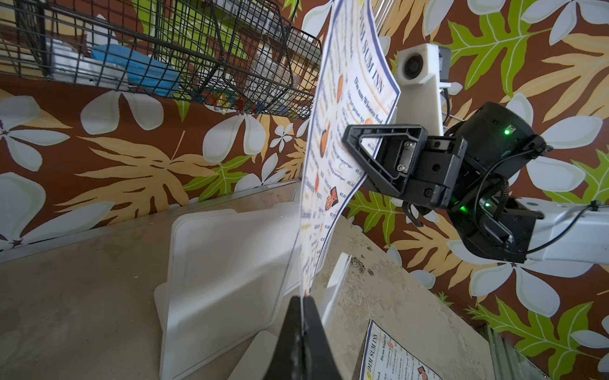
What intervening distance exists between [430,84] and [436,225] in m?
0.571

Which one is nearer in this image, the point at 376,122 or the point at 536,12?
the point at 376,122

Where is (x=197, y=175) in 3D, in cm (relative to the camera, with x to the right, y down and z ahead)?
(-24.5, -2.7, 49.3)

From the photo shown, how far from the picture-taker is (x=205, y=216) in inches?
7.70

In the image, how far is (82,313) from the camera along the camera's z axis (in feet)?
0.900

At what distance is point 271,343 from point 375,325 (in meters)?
0.237

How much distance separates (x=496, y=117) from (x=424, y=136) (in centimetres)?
9.1

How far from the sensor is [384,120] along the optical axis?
0.666 ft

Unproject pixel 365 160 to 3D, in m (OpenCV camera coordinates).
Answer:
(0.054, -0.023, 0.187)

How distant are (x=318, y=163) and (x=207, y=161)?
44.7 centimetres

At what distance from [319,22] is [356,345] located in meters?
0.654

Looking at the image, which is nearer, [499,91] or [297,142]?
[499,91]

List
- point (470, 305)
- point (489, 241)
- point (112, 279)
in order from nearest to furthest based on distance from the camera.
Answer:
point (489, 241), point (112, 279), point (470, 305)

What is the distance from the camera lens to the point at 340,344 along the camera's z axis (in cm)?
39.1

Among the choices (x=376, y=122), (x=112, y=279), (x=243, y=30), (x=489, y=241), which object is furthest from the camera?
(x=243, y=30)

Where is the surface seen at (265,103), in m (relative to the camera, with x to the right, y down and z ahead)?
(-0.056, -0.117, 0.314)

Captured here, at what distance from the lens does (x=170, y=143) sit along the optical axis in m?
0.403

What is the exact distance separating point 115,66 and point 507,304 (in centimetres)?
91.9

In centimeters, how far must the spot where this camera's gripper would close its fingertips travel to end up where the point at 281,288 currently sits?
26.0

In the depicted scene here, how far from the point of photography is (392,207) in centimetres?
72.5

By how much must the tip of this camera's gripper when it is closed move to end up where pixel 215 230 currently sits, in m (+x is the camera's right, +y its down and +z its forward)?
(-0.084, -0.012, 0.110)

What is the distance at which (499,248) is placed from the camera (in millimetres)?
237

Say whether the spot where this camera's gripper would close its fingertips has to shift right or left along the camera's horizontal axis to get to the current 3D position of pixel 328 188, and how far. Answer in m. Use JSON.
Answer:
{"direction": "right", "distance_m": 0.018}

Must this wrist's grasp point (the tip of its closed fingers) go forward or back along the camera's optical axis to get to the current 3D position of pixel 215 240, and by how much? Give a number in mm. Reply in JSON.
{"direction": "forward", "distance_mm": 115}

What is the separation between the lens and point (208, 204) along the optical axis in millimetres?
542

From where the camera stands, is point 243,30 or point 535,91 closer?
point 243,30

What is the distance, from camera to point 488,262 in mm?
596
